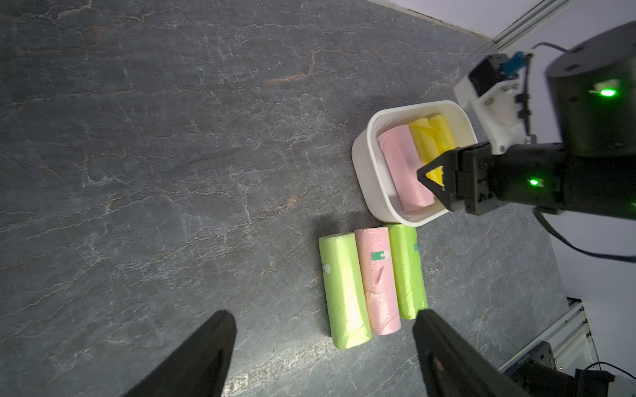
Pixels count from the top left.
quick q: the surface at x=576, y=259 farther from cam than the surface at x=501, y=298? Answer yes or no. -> yes
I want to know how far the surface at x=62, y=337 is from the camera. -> 20.1 centimetres
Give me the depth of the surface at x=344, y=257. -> 28.0 centimetres
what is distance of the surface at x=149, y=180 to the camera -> 24.7 centimetres
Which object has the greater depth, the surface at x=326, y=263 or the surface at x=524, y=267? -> the surface at x=524, y=267
